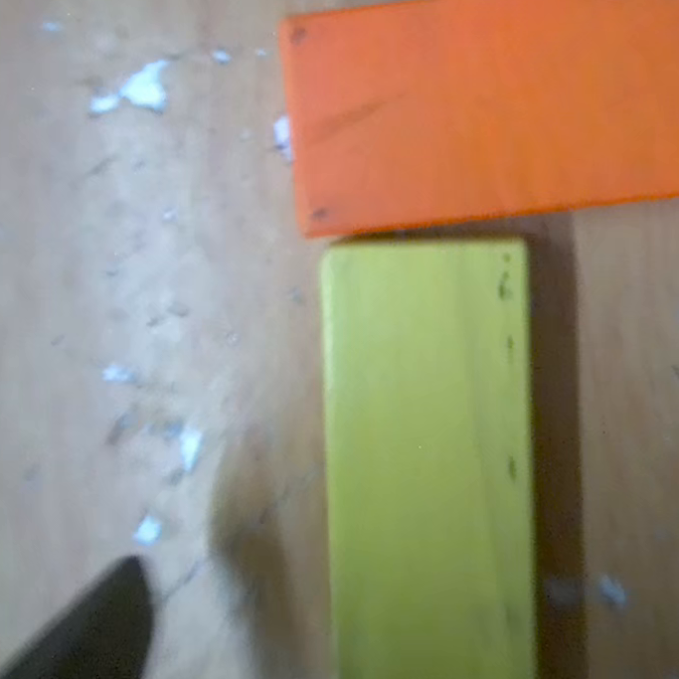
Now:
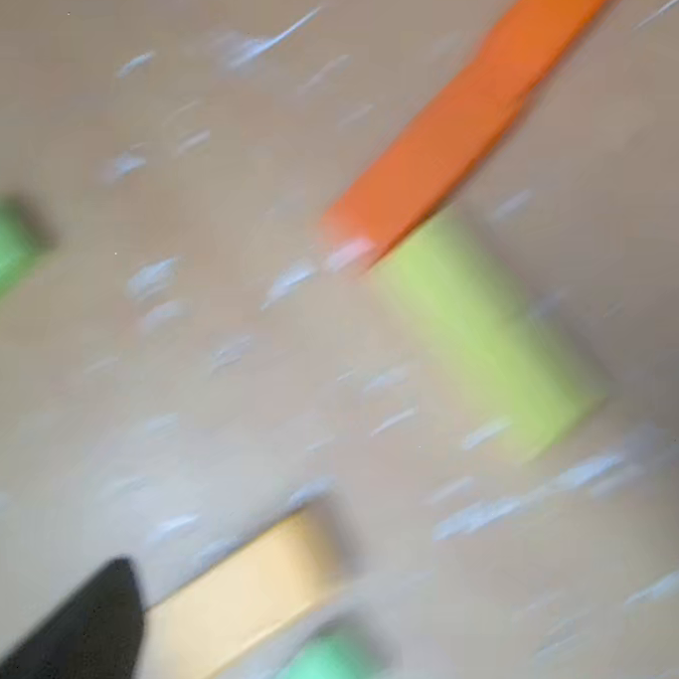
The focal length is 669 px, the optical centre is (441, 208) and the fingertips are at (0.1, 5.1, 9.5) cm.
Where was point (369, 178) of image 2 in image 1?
[405, 19]
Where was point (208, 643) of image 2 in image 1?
out of view
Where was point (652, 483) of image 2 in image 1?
out of view
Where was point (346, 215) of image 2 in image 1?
[310, 58]
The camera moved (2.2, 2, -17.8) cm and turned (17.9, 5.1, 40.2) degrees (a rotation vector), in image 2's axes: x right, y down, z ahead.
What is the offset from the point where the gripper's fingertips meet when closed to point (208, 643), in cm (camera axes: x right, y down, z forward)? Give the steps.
In image 1: out of view, so can't triangulate
Depth by eye: about 22.6 cm
Right of the camera: about -7.9 cm
Down from the camera: about 13.8 cm
From the fingertips = (right, down, depth) - fingertips = (-7.9, 13.8, 22.6) - (0.1, 5.1, 9.5) = (-8.0, 8.7, 13.1) cm
Between the fingers? no
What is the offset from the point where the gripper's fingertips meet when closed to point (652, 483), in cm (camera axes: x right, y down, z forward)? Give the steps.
In image 1: out of view, so can't triangulate
Depth by eye: about 24.7 cm
Right of the camera: about 7.8 cm
Down from the camera: about 9.5 cm
From the fingertips = (right, down, depth) - fingertips = (7.8, 9.5, 24.7) - (0.1, 5.1, 9.5) = (7.7, 4.4, 15.2) cm
Between the fingers? no
